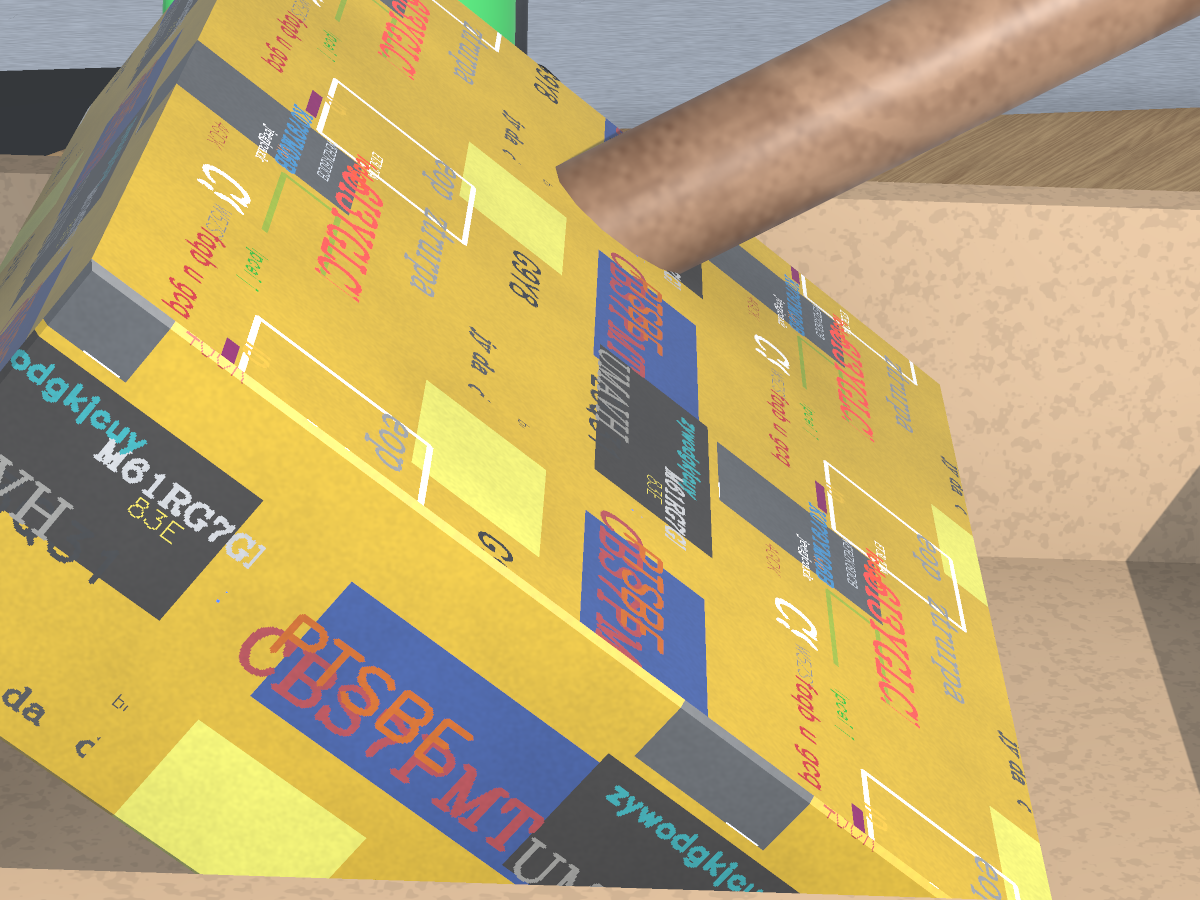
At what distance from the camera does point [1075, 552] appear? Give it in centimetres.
59

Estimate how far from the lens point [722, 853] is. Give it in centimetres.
37

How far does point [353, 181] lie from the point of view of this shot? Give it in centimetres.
42

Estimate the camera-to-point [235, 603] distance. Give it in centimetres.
36

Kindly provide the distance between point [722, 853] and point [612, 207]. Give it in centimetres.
14

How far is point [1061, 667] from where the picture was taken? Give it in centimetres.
55

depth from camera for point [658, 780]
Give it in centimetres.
37

